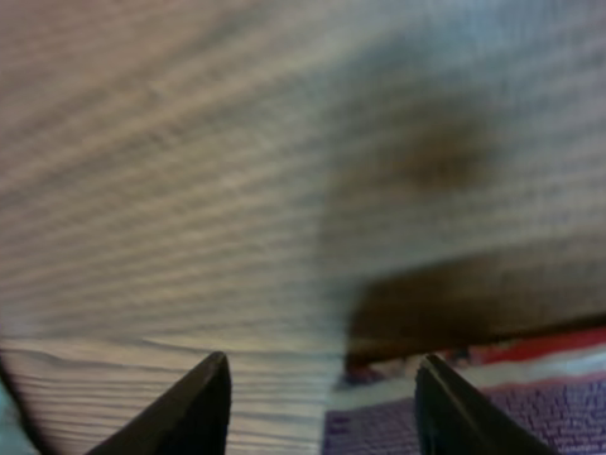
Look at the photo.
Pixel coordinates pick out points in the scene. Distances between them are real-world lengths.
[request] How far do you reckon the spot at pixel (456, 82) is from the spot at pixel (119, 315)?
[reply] Around 6.6 in
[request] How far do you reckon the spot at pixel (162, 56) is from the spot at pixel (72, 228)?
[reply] Around 3.4 in
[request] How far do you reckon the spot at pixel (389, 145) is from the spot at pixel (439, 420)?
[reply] Around 3.4 in
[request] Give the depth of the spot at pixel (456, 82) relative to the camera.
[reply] Around 4.9 in
